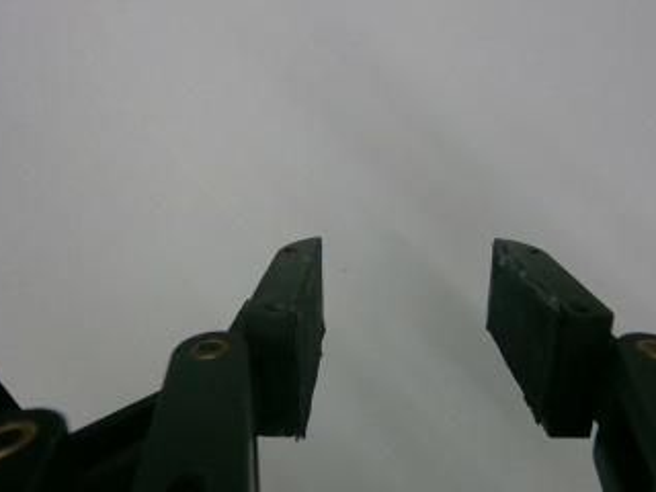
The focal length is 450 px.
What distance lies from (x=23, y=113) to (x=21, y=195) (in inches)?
1.64

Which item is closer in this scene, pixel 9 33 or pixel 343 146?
pixel 343 146

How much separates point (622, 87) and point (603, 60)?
0.052ft

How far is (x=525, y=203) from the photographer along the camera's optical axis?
0.191 meters

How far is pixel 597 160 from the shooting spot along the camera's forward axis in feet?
0.627

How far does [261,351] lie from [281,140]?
15.2 cm

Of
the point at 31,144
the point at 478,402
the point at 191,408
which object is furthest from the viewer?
the point at 31,144

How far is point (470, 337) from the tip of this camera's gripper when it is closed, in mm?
89

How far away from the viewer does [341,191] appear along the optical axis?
202mm

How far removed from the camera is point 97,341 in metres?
0.202

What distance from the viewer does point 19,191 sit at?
0.723 ft

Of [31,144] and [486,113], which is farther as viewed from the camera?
[31,144]

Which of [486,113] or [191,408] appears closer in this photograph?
[191,408]

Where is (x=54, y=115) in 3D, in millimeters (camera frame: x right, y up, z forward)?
(-131, 63, 226)

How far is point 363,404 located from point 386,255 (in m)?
0.063

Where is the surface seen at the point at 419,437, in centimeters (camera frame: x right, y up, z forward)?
(3.7, -7.8, 17.8)

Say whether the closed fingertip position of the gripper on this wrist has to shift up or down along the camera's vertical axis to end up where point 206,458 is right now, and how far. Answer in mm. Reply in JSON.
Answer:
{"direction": "down", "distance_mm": 17}

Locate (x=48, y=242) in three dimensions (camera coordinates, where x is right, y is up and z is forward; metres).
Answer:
(-0.126, 0.001, 0.214)

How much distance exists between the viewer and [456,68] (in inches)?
8.18

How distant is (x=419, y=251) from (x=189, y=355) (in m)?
0.137

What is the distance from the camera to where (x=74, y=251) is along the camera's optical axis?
0.211 m

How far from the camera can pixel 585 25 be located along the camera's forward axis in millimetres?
205

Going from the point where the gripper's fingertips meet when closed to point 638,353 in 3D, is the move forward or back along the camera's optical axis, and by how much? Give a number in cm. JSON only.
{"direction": "back", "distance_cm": 4.9}

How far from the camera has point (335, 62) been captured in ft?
0.707

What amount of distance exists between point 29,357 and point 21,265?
42 millimetres

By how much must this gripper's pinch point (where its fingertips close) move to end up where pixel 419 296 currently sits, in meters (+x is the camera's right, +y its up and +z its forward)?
(0.020, -0.015, 0.078)

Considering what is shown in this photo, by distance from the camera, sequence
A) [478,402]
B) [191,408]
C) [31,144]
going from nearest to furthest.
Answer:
[191,408]
[478,402]
[31,144]
